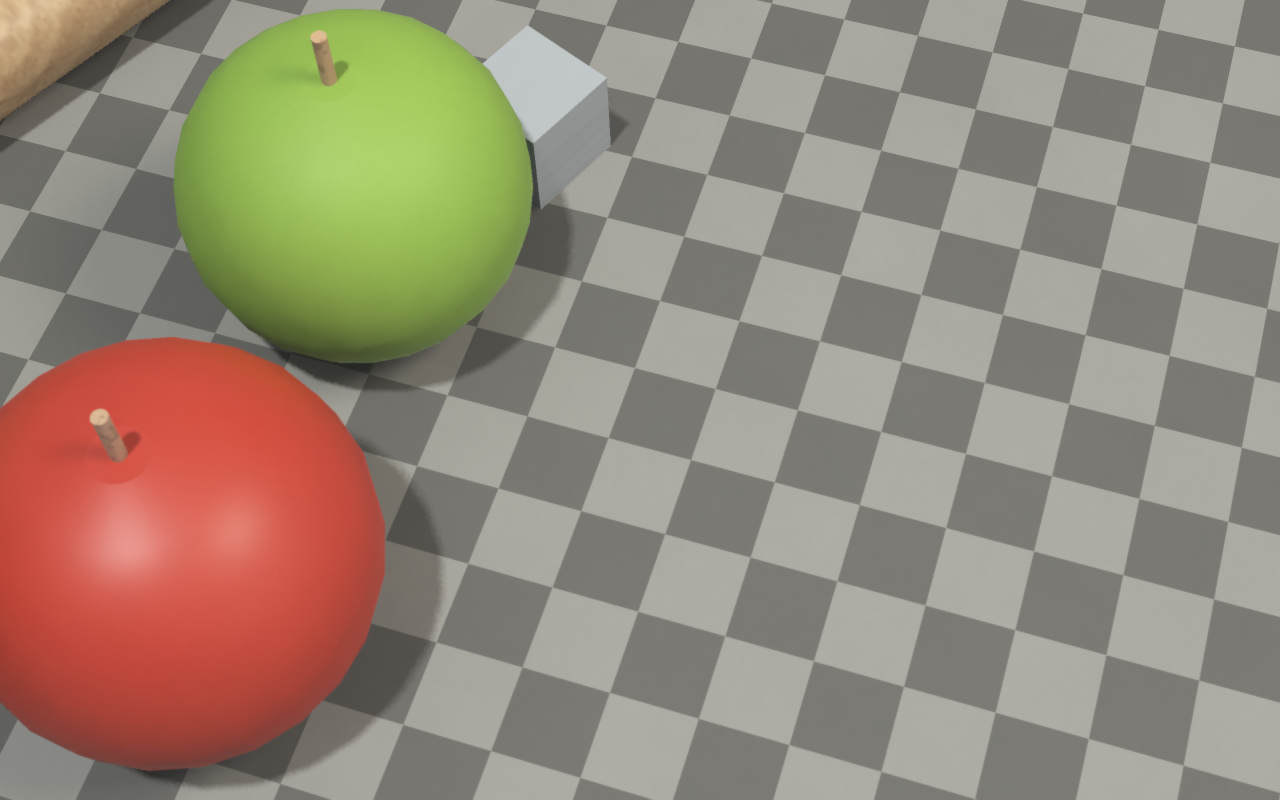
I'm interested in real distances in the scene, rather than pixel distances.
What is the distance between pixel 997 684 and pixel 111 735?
137 millimetres

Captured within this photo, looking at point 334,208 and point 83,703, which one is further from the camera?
point 334,208

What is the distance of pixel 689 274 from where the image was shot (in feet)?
1.151

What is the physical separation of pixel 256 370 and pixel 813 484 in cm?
9.9

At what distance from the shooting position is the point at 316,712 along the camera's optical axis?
0.309m

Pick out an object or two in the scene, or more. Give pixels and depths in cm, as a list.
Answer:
- cube [553,109]: 34.6 cm

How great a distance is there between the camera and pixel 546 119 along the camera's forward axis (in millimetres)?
345

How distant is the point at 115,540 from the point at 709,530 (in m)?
0.104

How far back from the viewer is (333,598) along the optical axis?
0.901ft

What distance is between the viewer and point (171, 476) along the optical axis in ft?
0.866

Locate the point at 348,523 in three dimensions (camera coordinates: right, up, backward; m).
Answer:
(-0.042, -0.018, -0.277)

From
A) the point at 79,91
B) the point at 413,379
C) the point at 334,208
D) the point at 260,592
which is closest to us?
the point at 260,592

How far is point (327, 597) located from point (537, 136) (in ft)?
0.346

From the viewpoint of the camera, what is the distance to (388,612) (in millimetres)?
317

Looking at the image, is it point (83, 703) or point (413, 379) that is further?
point (413, 379)

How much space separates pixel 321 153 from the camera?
29.9 cm

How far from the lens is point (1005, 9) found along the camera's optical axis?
1.253 ft

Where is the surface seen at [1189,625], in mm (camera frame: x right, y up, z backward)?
(89, -37, -313)
